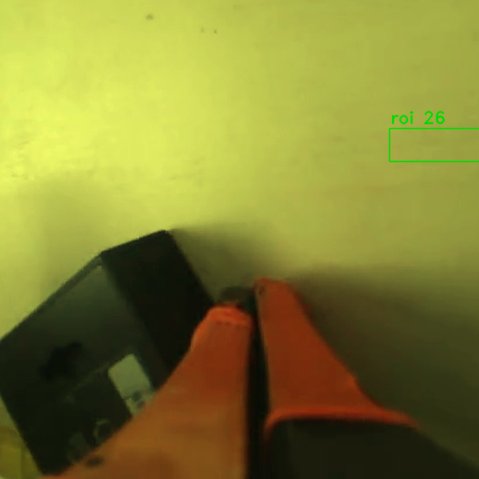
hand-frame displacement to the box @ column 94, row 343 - 3.4 cm left, 0.1 cm down, 0.0 cm back
